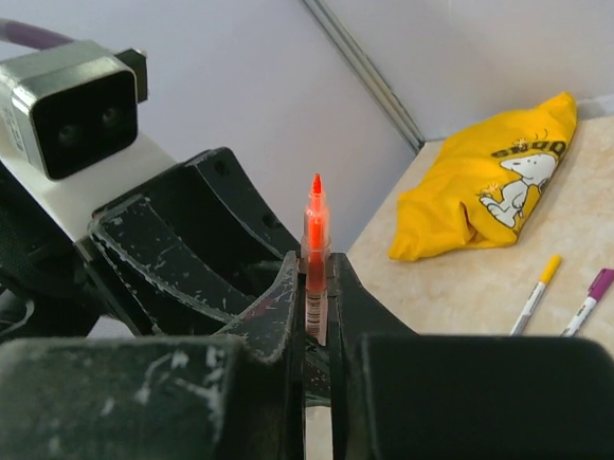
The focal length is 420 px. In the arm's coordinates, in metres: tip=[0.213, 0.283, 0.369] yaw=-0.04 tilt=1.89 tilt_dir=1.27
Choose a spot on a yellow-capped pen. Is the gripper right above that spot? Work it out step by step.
Yellow-capped pen: at (556, 259)
Where the gripper would land: below the image
Offset right in the image ~ 0.101 m
Offset up in the image ~ 0.292 m
Image right, in the arm's axes = (cos(yaw), sin(yaw)) = (cos(-0.04), sin(-0.04)) = (0.999, -0.040)
Image up, in the arm's axes = (-sin(yaw), cos(yaw)) = (0.040, 0.999)
Move = offset right * image right + offset up * image up = 0.101 * (0.999, -0.040) + 0.292 * (0.040, 0.999) = (0.113, 0.288) m
Target = tip + move = (0.213, 0.283) + (0.113, 0.288) = (0.326, 0.571) m
Length of the move = sqrt(0.113**2 + 0.288**2) = 0.309 m
Lined up (within 0.02 m)? 0.309 >= 0.02, so no
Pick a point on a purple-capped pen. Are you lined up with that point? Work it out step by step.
Purple-capped pen: at (607, 275)
Where the gripper would land: below the image
Offset right in the image ~ 0.131 m
Offset up in the image ~ 0.236 m
Image right, in the arm's axes = (cos(yaw), sin(yaw)) = (cos(-0.04), sin(-0.04)) = (0.999, -0.040)
Image up, in the arm's axes = (-sin(yaw), cos(yaw)) = (0.040, 0.999)
Move = offset right * image right + offset up * image up = 0.131 * (0.999, -0.040) + 0.236 * (0.040, 0.999) = (0.140, 0.231) m
Target = tip + move = (0.213, 0.283) + (0.140, 0.231) = (0.353, 0.514) m
Length of the move = sqrt(0.140**2 + 0.231**2) = 0.270 m
Lined up (within 0.02 m)? 0.270 >= 0.02, so no
